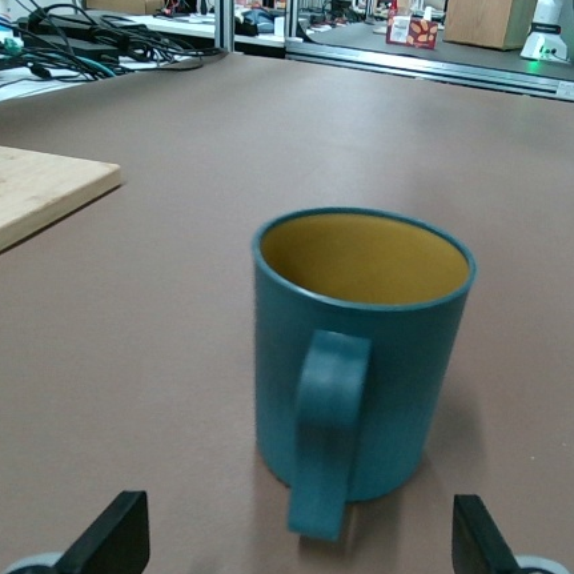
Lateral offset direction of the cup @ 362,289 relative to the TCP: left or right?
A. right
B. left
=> A
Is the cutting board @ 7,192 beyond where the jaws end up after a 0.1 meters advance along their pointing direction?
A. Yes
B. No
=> A
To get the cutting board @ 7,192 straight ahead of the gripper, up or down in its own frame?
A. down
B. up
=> B
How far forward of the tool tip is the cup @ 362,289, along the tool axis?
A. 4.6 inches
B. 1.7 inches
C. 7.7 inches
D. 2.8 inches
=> D
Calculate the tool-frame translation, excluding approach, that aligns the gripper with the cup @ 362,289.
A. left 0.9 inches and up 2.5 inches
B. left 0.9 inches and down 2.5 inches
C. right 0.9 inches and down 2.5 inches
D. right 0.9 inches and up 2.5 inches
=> D
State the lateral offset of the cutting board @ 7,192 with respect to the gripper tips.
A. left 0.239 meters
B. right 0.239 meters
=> A
